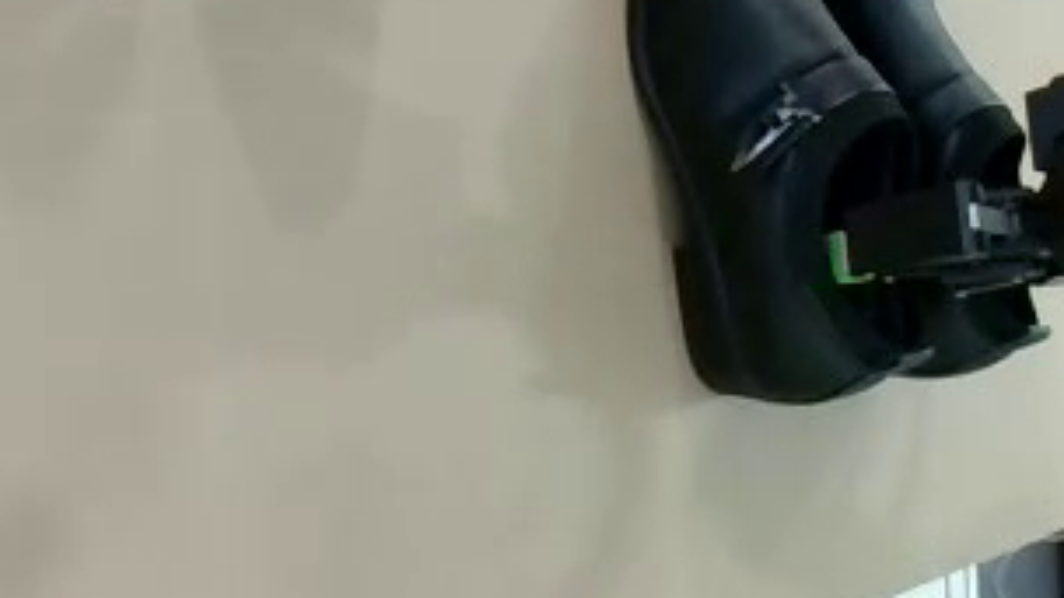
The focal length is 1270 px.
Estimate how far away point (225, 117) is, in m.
0.42
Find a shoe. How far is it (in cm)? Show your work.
Location: (778, 131)
Edges: (655, 132), (885, 85)
Span in pixels = √((885 − 655)² + (132 − 85)²) = 235 px
Physical span ≈ 10.2 cm
Distance = focal length × physical span ÷ span in pixels = 1270 × 10.2 ÷ 235 = 55.1 cm
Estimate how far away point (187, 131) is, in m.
0.41
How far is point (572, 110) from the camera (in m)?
0.53
